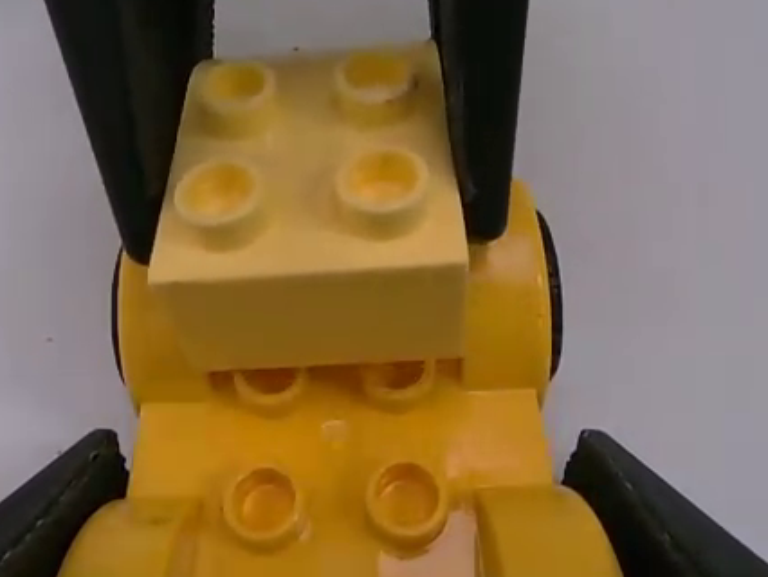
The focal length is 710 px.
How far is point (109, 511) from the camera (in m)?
0.069
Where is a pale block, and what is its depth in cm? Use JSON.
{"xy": [310, 305], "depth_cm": 7.7}
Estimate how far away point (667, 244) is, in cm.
12.7
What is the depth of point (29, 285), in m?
0.132
